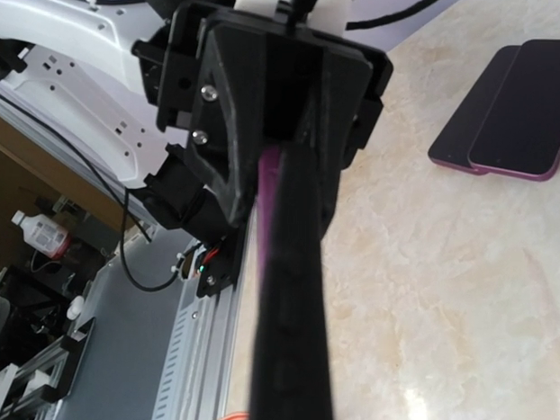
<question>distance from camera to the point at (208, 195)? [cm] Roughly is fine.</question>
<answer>approximately 59 centimeters</answer>
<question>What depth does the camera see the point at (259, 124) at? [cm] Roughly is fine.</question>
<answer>approximately 15 centimeters</answer>
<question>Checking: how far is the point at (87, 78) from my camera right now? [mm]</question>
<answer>approximately 469 millimeters</answer>
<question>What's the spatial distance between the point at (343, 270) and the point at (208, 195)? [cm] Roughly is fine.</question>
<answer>approximately 24 centimeters</answer>
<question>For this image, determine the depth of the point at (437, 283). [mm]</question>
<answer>approximately 327 millimeters</answer>
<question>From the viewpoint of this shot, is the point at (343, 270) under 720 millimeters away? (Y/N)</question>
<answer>Y</answer>
